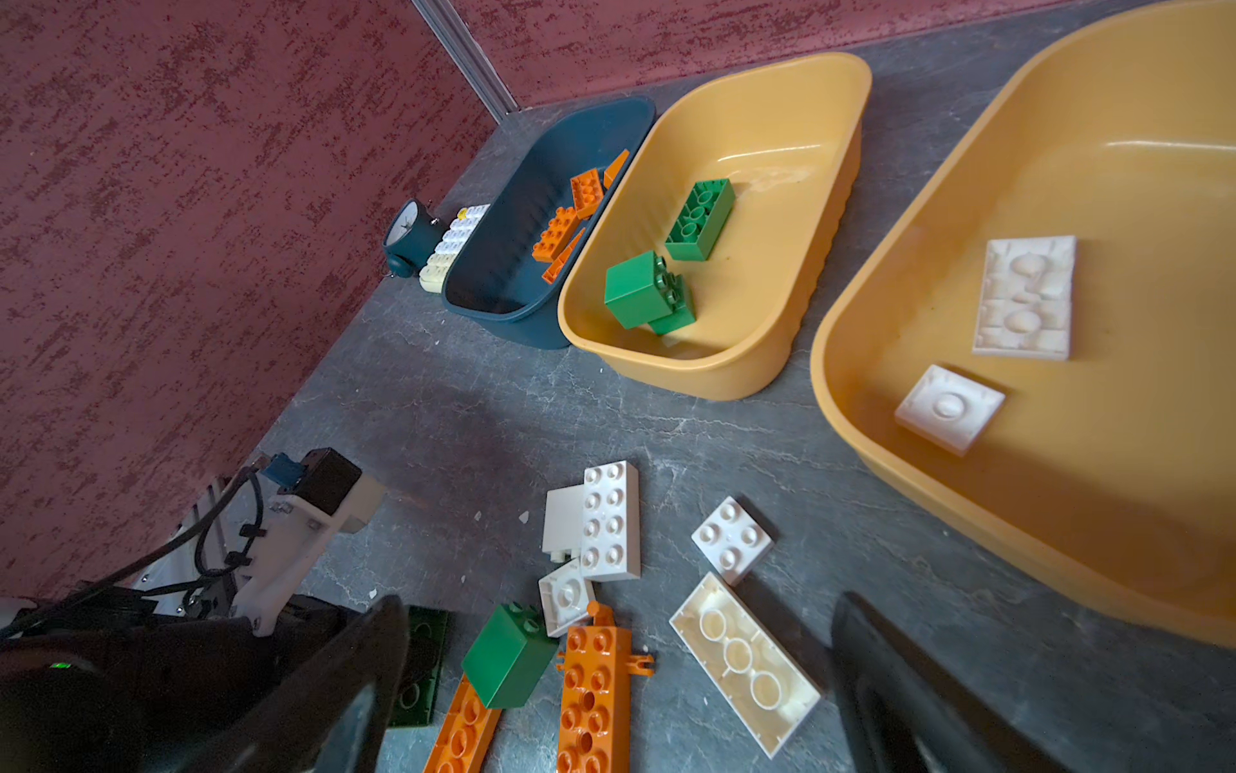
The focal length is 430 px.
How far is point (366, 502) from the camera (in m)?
0.27
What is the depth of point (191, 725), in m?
0.19
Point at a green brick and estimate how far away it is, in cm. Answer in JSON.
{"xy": [512, 650], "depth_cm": 24.4}
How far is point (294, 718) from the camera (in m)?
0.06
